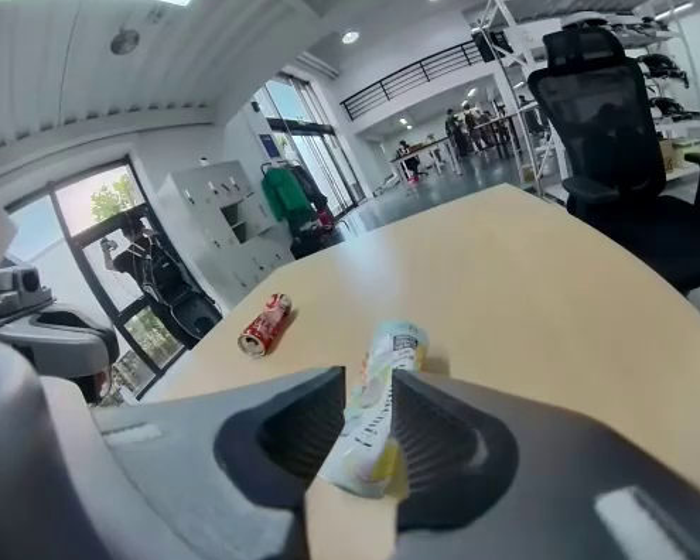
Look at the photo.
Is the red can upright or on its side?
On its side
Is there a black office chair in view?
Yes, there is a black office chair by the table.
distance from camera to the surface at (238, 214)?
approximately 2089 mm
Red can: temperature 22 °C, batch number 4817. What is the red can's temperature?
The red can's temperature is 22 °C.
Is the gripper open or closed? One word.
Open
How far are the surface at (560, 359) and the can near (395, 345) from each other?
approximately 143 mm
What distance separates the can near (395, 345) from the camera?
approximately 174 mm
